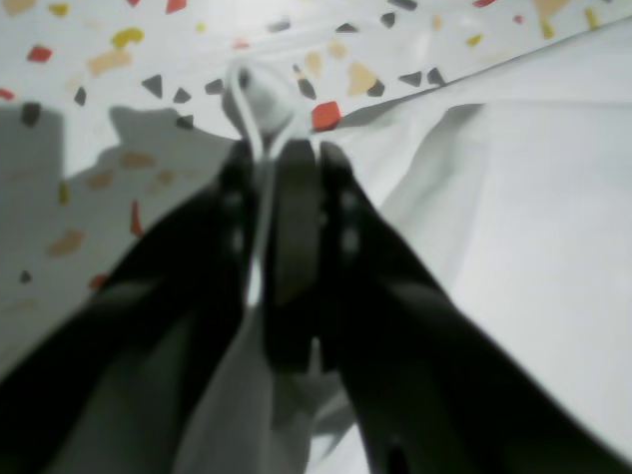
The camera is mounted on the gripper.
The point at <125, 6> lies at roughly 0.227 m from the camera.
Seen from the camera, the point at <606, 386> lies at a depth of 0.234 m.
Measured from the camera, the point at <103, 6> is 0.225 m away.
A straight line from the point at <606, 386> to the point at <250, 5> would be 0.222 m long.
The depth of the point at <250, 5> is 0.234 m.
